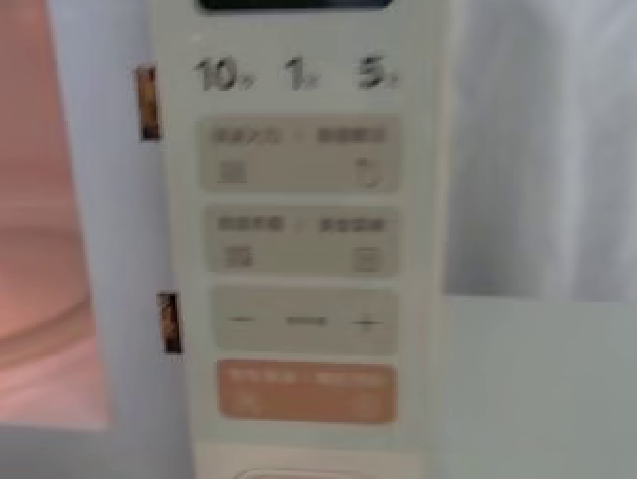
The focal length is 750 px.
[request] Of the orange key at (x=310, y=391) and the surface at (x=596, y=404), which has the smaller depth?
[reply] the orange key at (x=310, y=391)
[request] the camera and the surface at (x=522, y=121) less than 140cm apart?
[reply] yes
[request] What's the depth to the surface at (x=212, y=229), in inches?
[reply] roughly 8.8in
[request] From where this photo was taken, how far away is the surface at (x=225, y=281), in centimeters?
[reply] roughly 23.0cm
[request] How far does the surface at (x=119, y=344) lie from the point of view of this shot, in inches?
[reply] roughly 9.8in
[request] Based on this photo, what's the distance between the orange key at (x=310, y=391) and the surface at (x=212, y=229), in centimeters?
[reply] roughly 6.3cm
